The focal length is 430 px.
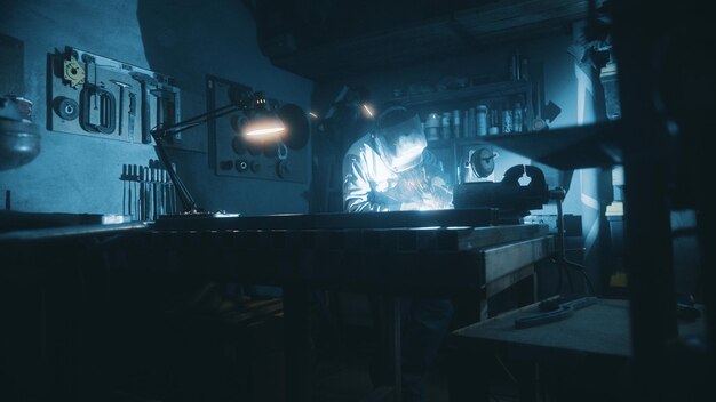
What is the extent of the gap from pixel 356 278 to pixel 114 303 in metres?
1.66

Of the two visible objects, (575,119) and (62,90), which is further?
(575,119)

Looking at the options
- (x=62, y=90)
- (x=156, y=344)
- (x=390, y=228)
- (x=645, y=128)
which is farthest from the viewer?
(x=62, y=90)

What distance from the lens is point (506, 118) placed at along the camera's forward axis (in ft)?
12.6

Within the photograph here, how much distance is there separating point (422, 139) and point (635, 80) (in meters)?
2.28

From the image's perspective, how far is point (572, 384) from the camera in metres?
0.82

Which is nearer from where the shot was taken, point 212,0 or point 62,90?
point 62,90

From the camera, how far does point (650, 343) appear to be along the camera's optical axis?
1.90 feet

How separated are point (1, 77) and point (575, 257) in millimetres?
4047

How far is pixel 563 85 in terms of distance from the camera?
385 cm

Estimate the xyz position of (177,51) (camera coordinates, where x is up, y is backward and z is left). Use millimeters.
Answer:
(1199, -3441, 1447)

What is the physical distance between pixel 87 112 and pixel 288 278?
2226 mm

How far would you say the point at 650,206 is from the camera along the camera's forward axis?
1.92ft

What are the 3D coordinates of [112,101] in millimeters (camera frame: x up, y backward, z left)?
(658, -2816, 1612)

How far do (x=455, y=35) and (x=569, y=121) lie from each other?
1.28m

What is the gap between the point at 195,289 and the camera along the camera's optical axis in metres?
2.32

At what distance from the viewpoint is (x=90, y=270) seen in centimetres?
136

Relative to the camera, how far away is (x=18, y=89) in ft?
7.85

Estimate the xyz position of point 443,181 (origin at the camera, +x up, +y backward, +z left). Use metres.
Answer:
(0.19, -4.03, -0.80)

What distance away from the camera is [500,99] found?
161 inches

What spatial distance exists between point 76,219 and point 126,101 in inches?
57.2

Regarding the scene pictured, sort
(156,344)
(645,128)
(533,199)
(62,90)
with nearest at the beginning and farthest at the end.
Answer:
(645,128) < (533,199) < (156,344) < (62,90)
